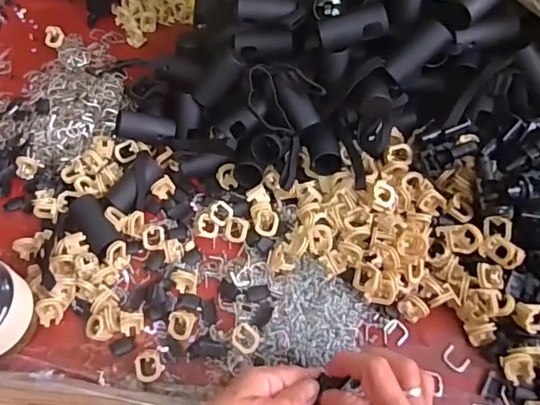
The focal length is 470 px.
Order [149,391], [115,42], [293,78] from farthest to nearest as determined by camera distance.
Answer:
[115,42] > [293,78] > [149,391]

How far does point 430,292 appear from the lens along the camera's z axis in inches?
18.12

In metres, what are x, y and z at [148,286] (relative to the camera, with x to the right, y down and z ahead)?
(-0.118, 0.080, 0.445)

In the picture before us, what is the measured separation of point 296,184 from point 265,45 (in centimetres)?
14.8

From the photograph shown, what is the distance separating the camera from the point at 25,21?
59.6cm

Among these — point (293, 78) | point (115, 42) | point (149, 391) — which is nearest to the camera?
point (149, 391)

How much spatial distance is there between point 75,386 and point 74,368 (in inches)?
0.70

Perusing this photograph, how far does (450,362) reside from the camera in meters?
0.438

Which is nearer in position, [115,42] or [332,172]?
[332,172]

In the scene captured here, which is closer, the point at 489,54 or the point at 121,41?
the point at 489,54

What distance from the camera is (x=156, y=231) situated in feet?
1.540

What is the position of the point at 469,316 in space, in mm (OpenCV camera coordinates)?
(174, 99, 447)

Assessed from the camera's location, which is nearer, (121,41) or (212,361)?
(212,361)

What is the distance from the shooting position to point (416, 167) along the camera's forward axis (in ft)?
1.556

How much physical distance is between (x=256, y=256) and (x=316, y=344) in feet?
0.317

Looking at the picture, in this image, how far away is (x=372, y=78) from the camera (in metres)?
0.454

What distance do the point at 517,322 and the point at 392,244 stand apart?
0.391 feet

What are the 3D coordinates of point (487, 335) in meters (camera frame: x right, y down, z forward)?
(0.188, 0.115, 0.446)

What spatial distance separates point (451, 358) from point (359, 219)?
14.0 centimetres

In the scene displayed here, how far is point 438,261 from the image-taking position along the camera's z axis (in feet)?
1.506

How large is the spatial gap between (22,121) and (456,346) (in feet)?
1.658

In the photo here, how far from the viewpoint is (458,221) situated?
0.465 metres

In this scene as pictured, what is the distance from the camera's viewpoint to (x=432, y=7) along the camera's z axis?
1.446 ft
